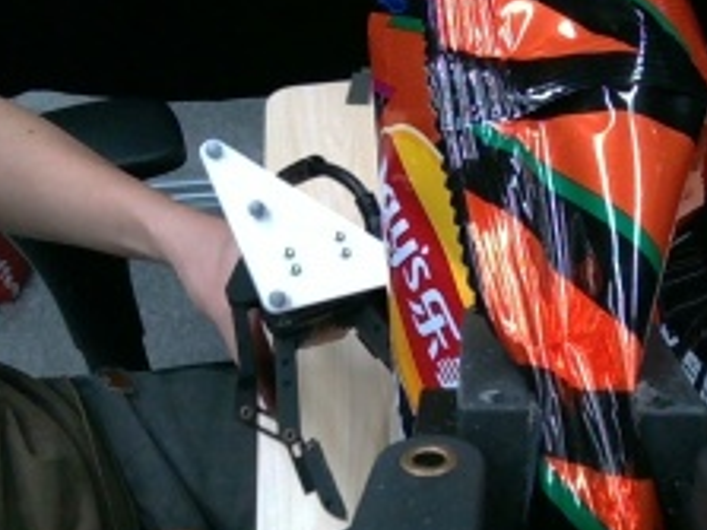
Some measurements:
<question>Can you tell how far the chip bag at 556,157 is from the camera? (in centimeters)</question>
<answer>Roughly 9.0 centimeters from the viewpoint.</answer>
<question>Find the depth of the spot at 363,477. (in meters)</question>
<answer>I'd estimate 0.422 meters.</answer>
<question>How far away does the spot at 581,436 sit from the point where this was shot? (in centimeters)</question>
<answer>It's 7.9 centimeters away.</answer>
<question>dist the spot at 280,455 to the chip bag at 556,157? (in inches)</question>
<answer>15.0 inches or so.</answer>
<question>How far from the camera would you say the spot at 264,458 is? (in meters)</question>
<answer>Close to 0.440 meters.</answer>
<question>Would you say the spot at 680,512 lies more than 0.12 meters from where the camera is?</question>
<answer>no</answer>
